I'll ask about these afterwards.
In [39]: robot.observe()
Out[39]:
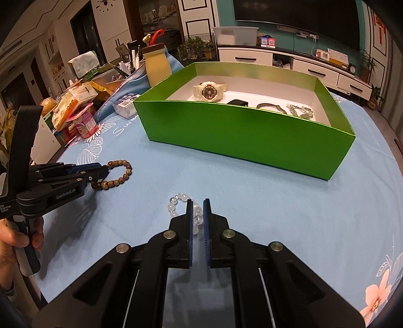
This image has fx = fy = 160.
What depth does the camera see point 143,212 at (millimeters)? 158 millimetres
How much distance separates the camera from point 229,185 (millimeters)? 168 millimetres
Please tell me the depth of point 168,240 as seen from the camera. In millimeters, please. 68 millimetres
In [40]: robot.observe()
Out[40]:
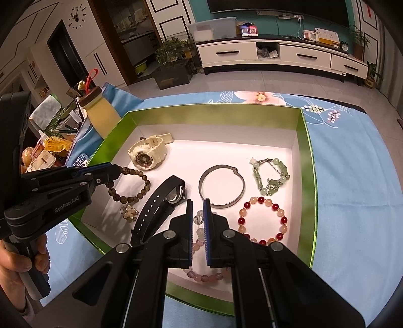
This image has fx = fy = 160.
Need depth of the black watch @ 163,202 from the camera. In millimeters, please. 176 millimetres
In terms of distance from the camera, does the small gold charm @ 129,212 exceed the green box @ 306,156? yes
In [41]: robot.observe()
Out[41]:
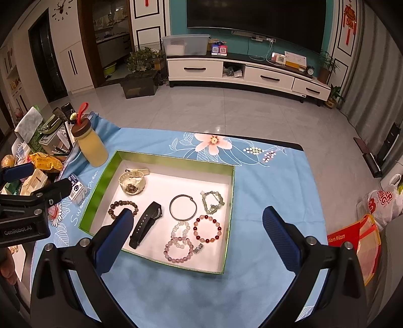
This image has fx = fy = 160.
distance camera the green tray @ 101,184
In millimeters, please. 286 millimetres
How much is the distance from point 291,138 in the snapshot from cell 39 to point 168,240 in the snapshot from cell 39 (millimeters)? 141 millimetres
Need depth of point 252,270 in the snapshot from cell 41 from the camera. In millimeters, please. 237 millimetres
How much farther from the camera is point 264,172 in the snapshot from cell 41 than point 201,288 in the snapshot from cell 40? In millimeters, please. 258 millimetres
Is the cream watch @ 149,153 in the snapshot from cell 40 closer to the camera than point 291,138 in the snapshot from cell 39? no
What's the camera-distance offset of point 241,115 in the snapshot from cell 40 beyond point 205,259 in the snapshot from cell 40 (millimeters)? 42 millimetres
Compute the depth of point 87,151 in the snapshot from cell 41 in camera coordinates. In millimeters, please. 348 millimetres
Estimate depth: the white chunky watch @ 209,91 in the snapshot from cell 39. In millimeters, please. 278 millimetres
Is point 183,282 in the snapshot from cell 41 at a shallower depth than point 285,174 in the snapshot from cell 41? yes
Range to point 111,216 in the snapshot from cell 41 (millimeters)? 299 millimetres
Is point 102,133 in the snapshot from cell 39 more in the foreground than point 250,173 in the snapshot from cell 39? no
